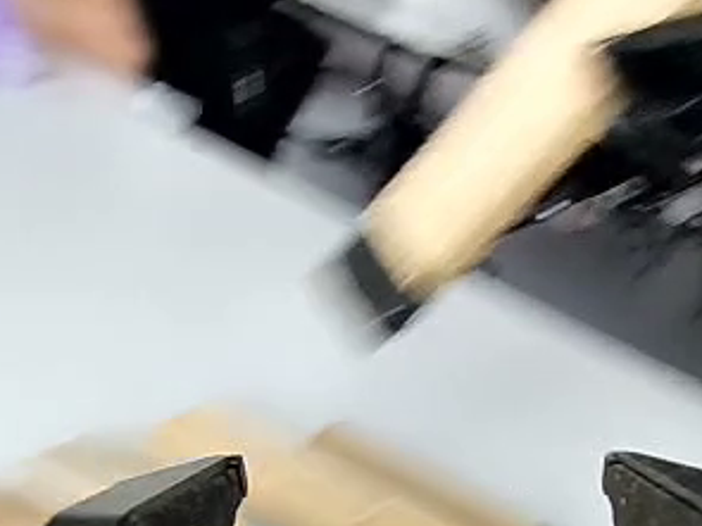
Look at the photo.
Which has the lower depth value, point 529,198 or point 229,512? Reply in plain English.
Point 229,512 is nearer the lens.

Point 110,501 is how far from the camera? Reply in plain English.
The depth is 75 millimeters.

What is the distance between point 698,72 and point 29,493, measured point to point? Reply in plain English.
239 millimeters

